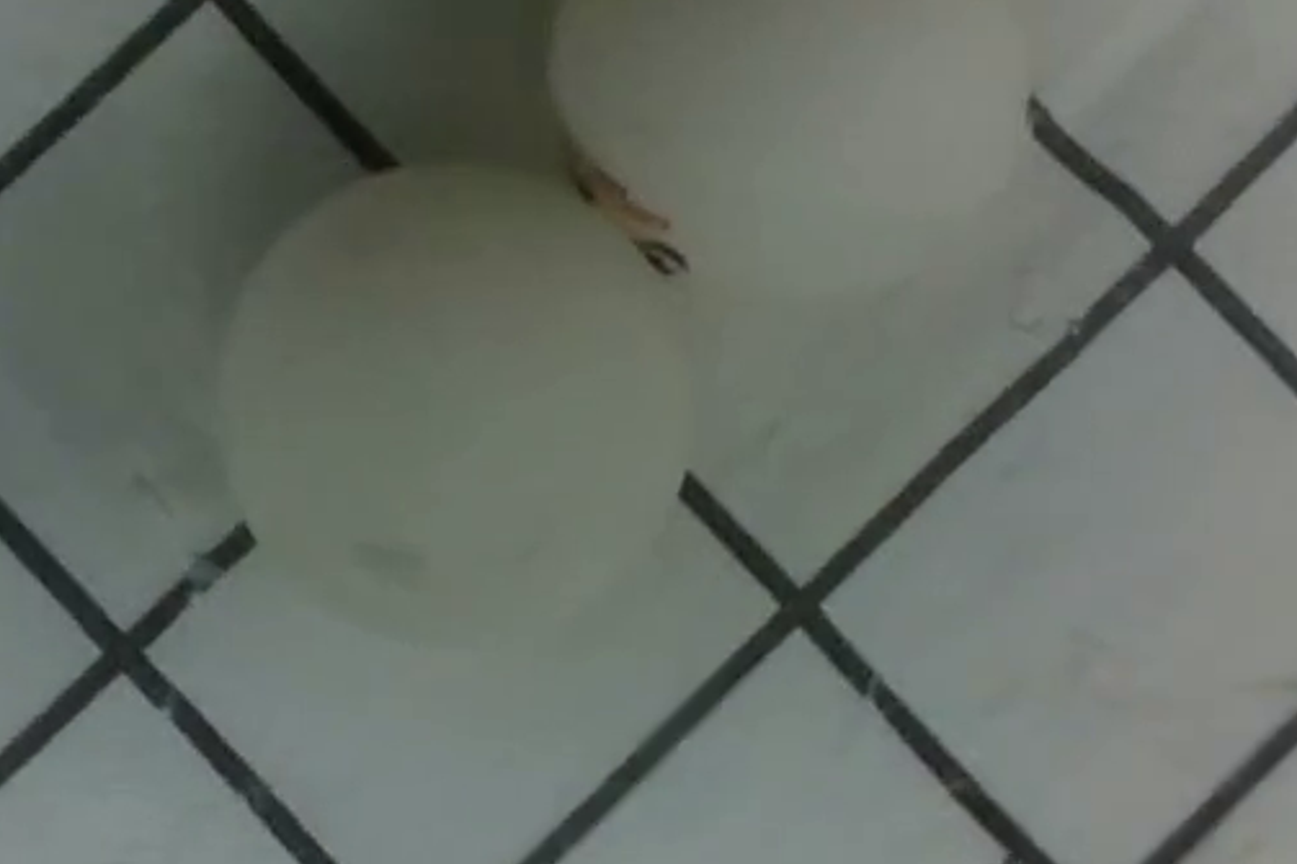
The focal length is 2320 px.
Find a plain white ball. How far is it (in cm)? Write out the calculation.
Position in the image: (449, 370)
Edges: (453, 168), (453, 643)
Span in pixels = 643 - 168 = 475 px
True span: about 3.8 cm
Depth = focal length * true span / span in pixels = 2320 * 3.8 / 475 = 18.6 cm
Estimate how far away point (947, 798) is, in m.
0.21
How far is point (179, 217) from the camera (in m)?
0.21
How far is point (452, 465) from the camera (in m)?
0.18
